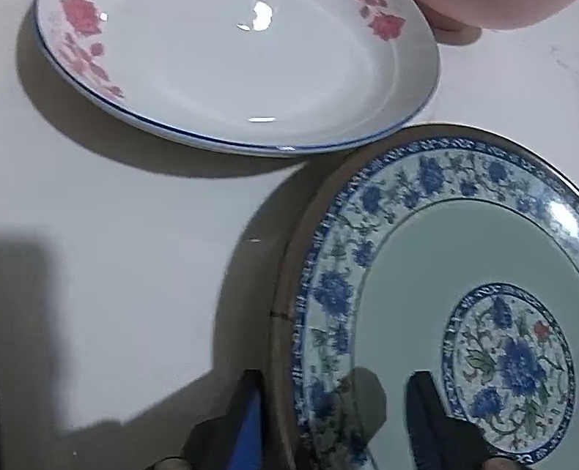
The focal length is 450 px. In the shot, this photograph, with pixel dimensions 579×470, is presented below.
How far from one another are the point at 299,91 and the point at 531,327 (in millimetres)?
137

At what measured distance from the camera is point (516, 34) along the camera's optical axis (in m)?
0.298

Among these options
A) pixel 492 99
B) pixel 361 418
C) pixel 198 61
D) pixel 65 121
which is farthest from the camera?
pixel 492 99

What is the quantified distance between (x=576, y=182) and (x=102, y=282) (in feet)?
0.842

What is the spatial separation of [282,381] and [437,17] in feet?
0.759

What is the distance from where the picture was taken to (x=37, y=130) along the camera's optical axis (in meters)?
0.142

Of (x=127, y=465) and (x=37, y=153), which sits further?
(x=37, y=153)

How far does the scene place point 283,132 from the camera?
6.46 inches

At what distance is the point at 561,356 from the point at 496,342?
0.128 feet

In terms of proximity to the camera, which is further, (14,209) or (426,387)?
(14,209)

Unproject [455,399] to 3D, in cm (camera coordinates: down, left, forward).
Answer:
(5.6, -5.6, 13.9)

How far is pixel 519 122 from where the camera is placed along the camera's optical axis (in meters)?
0.237

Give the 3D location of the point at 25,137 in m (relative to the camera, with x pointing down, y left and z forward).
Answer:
(-0.036, 0.095, 0.139)

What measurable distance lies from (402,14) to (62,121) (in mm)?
162

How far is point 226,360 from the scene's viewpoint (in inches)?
5.07

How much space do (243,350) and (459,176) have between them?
0.364 ft

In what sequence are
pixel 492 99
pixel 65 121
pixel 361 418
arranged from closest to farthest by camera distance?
1. pixel 361 418
2. pixel 65 121
3. pixel 492 99

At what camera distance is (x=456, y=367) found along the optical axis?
5.69 inches

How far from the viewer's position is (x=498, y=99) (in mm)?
239

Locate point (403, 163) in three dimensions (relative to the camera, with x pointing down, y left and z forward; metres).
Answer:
(-0.027, -0.041, 0.161)

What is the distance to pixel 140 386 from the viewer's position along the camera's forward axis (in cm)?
11.8

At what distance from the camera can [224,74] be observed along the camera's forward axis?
17.4cm
